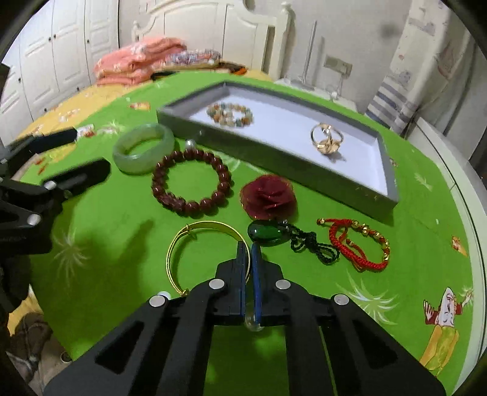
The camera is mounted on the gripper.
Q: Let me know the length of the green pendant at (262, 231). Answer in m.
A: 0.034
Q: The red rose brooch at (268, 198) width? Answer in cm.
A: 4.5
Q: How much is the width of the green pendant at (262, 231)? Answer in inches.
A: 0.7
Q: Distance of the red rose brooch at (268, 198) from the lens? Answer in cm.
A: 14.4
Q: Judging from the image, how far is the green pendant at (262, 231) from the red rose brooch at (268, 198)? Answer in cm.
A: 2.5
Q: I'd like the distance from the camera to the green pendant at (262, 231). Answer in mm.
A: 138
